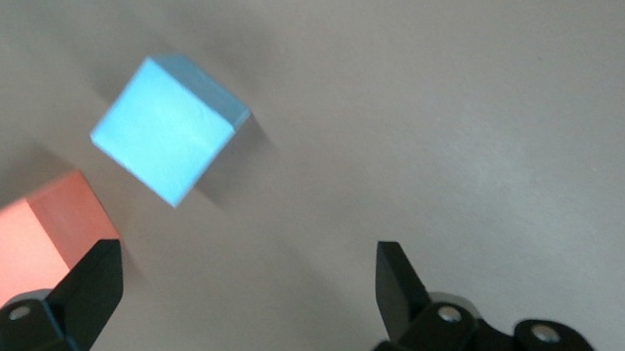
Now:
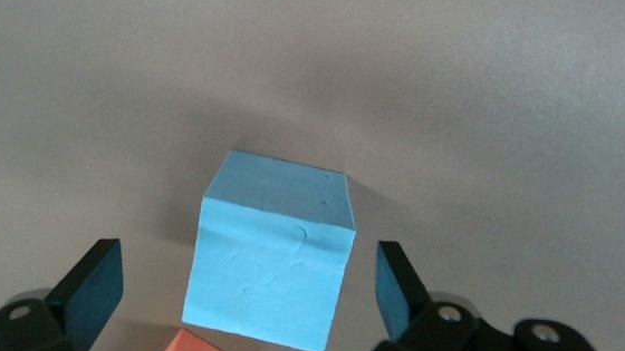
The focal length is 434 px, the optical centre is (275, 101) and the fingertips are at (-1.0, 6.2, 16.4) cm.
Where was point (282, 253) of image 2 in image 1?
[181, 123]
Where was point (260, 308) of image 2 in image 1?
[148, 154]
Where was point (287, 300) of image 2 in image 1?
[169, 157]
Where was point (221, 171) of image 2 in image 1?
[166, 59]
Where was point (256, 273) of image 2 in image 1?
[157, 127]
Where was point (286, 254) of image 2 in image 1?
[183, 125]
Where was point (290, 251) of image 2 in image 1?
[187, 123]
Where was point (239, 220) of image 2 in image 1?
[164, 87]
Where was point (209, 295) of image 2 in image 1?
[117, 128]
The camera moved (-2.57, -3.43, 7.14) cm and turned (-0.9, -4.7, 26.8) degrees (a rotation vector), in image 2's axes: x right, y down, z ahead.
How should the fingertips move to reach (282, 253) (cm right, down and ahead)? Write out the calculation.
Same point in image 1: (181, 123)
Lens distortion: small
Corrected for the turn = (181, 123) rotated by (0.9, 4.7, -26.8) degrees = (235, 148)
Disparity in y = 148 - 253 = -105 px
Pixels from centre = 148 - 101 = 47 px
Depth = (focal length * move down - pixels from centre * move ahead) / disparity = (434 * (-3.43) - 47 * 7.14) / (-105) = (-1488.62 - 335.58) / (-105) = -1824.2 / (-105) = 17.4 cm
Right of the camera = (x - centre x) * depth / focal length = (282 - 275) * 17.4 / 434 = 0.3 cm
Down from the camera = (y - centre y) * depth / focal length = (253 - 101) * 17.4 / 434 = 6.1 cm
From the fingertips = (right, down, depth) - fingertips = (0.3, 6.1, 17.4) - (-1.0, 6.2, 16.4) = (1.3, -0.1, 1.0) cm
Between the fingers? maybe
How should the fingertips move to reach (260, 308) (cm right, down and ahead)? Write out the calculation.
Same point in image 1: (148, 154)
Lens distortion: small
Corrected for the turn = (148, 154) rotated by (0.9, 4.7, -26.8) degrees = (220, 189)
Disparity in y = 189 - 308 = -119 px
Pixels from centre = 189 - 101 = 88 px
Depth = (focal length * move down - pixels from centre * move ahead) / disparity = (434 * (-3.43) - 88 * 7.14) / (-119) = (-1488.62 - 628.32) / (-119) = -2116.94 / (-119) = 17.8 cm
Right of the camera = (x - centre x) * depth / focal length = (260 - 275) * 17.8 / 434 = -0.6 cm
Down from the camera = (y - centre y) * depth / focal length = (308 - 101) * 17.8 / 434 = 8.5 cm
From the fingertips = (right, down, depth) - fingertips = (-0.6, 8.5, 17.8) - (-1.0, 6.2, 16.4) = (0.4, 2.3, 1.4) cm
Between the fingers? no
